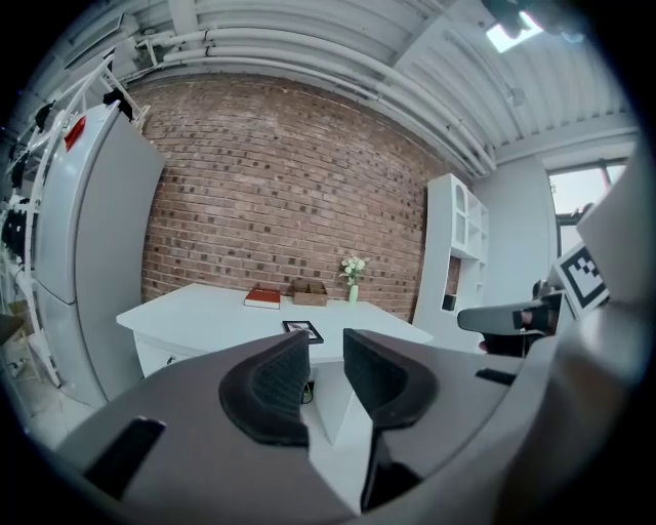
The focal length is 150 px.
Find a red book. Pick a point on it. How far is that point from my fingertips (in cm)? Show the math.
Where the fingertips would meet: at (336, 329), depth ~ 11.0 cm
Red book: at (260, 297), depth ~ 71.2 cm
Forward = object depth - fingertip depth = 71.2 - 11.0 = 60.2 cm
Right of the fingertips ~ -32.5 cm
Down from the fingertips ~ 13.8 cm
Total distance = sqrt(forward**2 + right**2 + down**2) = sqrt(60.2**2 + (-32.5)**2 + 13.8**2) = 69.8 cm
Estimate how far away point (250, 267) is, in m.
0.881
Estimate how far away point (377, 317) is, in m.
0.801
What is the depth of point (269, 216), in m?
0.903
